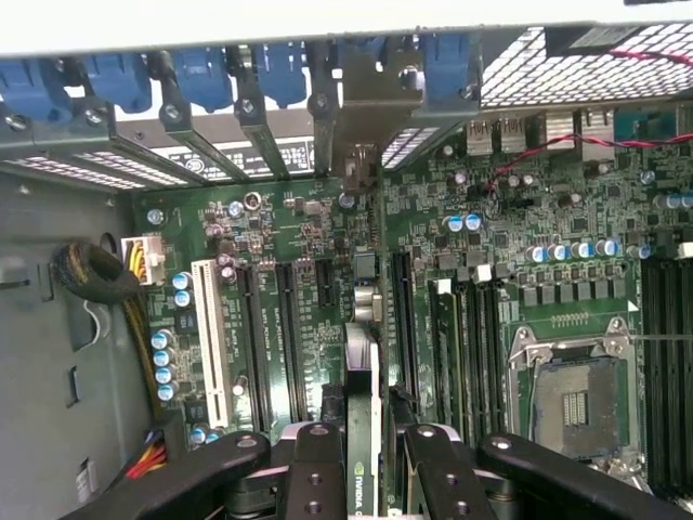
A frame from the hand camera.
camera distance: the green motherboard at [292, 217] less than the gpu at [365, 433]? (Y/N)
N
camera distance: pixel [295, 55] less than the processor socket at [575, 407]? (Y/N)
Y
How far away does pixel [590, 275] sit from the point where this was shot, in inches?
9.4 inches
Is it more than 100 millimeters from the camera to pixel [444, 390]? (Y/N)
Y
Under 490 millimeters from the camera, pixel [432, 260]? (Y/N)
Y
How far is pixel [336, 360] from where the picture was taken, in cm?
23.3 centimeters
